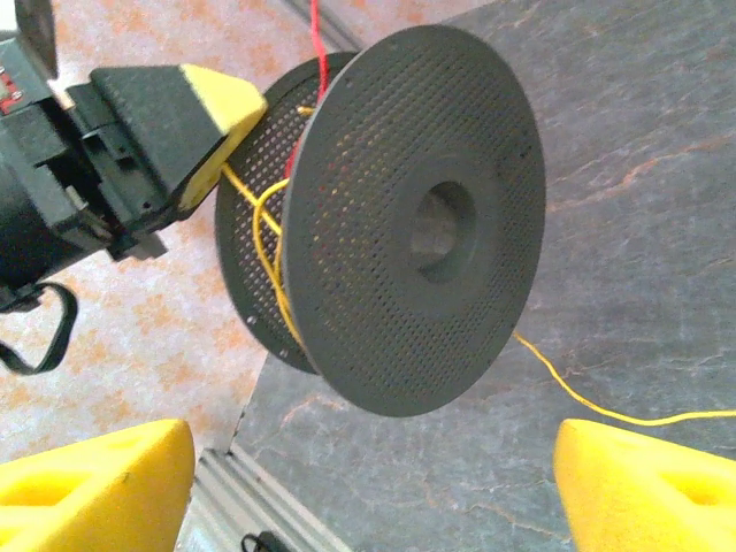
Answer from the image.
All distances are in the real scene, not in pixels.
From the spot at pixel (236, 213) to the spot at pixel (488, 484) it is 0.321 m.
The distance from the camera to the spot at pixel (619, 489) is 0.071 m.
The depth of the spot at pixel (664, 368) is 0.331 m.
